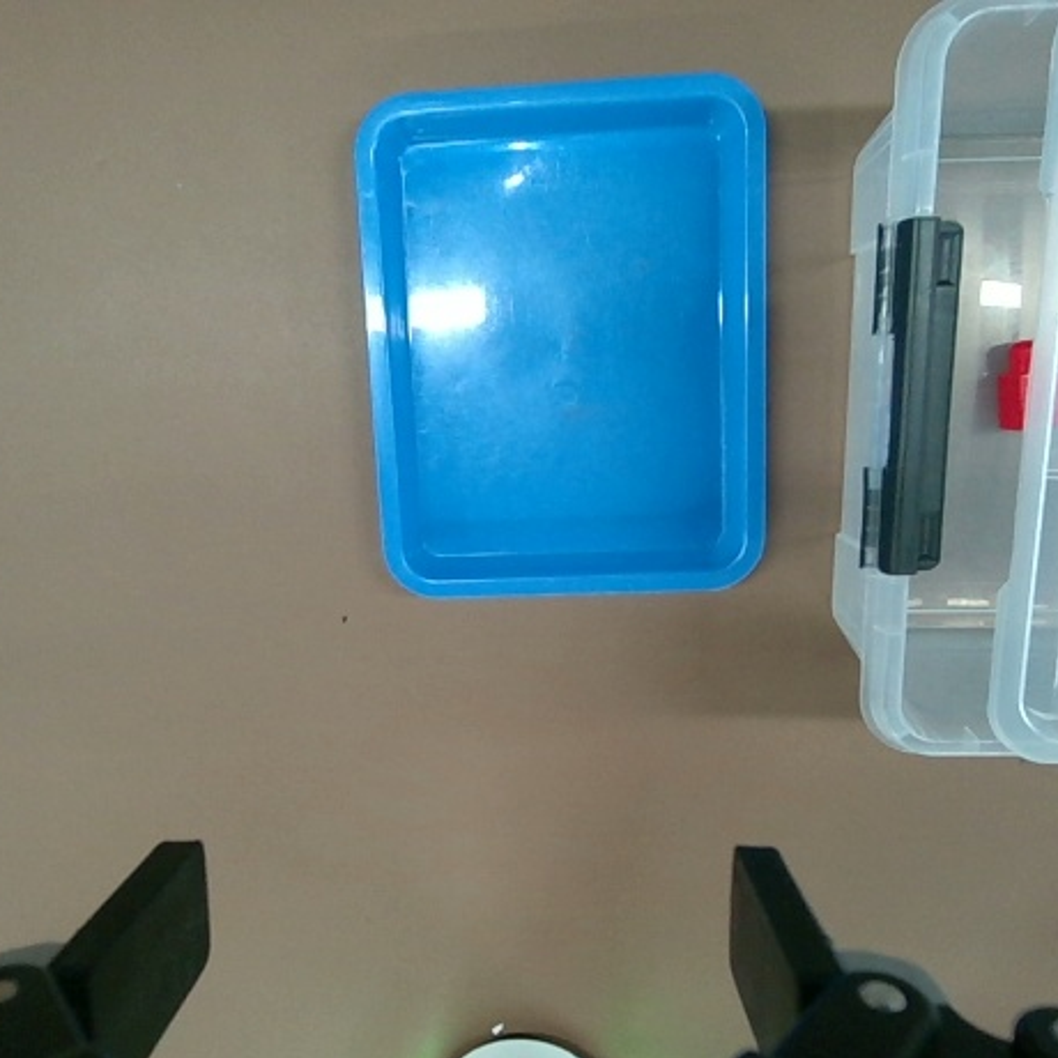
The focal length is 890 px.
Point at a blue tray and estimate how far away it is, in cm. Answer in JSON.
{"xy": [566, 263], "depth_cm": 60.8}
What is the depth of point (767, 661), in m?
0.655
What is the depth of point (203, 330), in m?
0.628
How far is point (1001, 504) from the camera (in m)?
0.623
